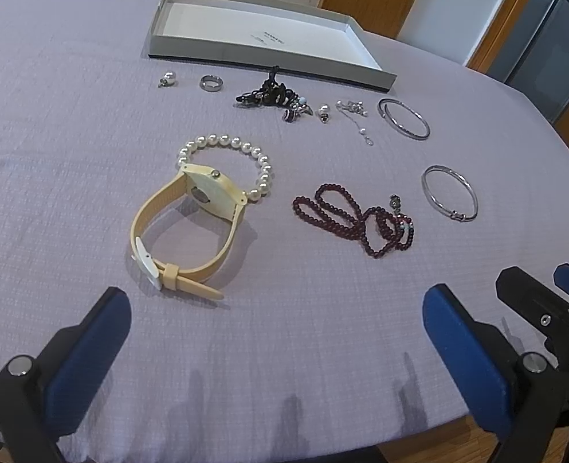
The estimated depth of the point at 419,255 from the camera is 27 centimeters.
Taking depth into account, the point at 421,163 and the point at 201,131 are 22 centimeters apart.
The estimated depth of the point at 434,210 from the camera is 31 centimeters.
From the viewpoint of this photo, the point at 337,97 is 37 centimeters away.
Checking the point at 201,131 against the point at 269,38, the one with less depth is the point at 201,131.
Judging by eye, the point at 421,163 is 34 centimeters from the camera.
Along the camera's viewing axis, the point at 389,19 is 54 centimeters out.
